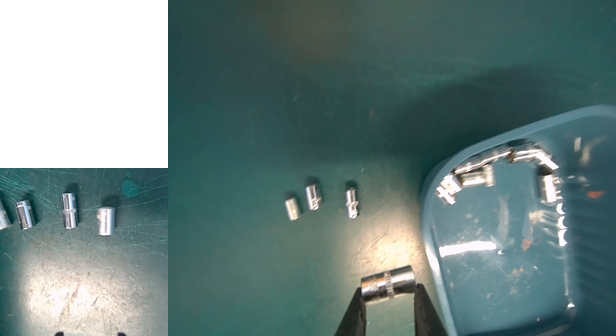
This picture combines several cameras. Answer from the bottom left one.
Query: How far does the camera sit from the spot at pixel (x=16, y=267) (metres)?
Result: 0.193 metres.
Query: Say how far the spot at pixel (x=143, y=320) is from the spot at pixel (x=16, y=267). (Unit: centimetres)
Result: 11.5 centimetres.
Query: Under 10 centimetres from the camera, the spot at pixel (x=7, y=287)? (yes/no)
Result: No.
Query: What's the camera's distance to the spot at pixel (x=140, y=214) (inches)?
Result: 6.3 inches.
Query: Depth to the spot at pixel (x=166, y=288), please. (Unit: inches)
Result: 6.6 inches.
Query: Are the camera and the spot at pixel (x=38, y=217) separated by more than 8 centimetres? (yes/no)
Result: Yes.
